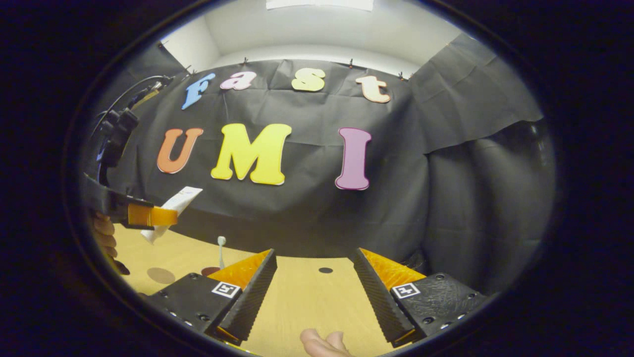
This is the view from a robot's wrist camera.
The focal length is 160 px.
real distance the surface at [301, 244] to the surface at [379, 265] - 61 centimeters
real distance the surface at [257, 104] to the surface at [328, 84] - 44 centimeters
real distance the surface at [343, 245] to the surface at [343, 206] - 21 centimeters
more remote of the surface at [379, 265] and the surface at [328, 84] - The surface at [328, 84]
